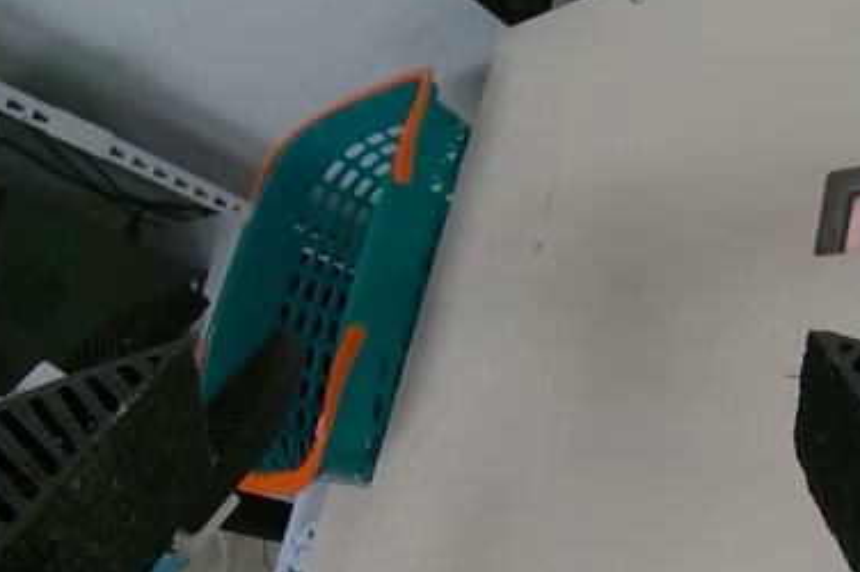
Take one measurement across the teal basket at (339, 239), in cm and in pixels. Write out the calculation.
Real size ≈ 39.5 cm
Opposite edges: (265, 493), (380, 86)
Apparent size = sqrt((380 - 265)^2 + (493 - 86)^2) = 423 px
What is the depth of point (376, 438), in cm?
73.4
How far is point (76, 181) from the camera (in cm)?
137.5
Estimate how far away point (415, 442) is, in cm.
70.1
